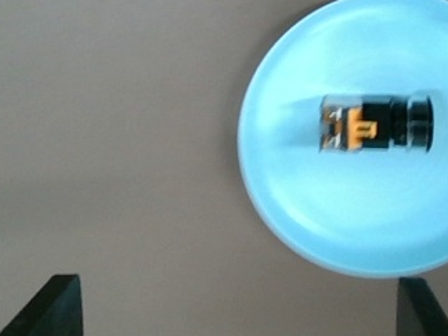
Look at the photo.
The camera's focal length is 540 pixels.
1. I need the approach-axis distance from the fingertips to the blue plate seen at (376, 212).
[A] 937 millimeters [B] 556 millimeters [C] 330 millimeters [D] 196 millimeters
[D] 196 millimeters
2. Would you say the blue plate is left or right of the gripper?
[A] right [B] left
[A] right
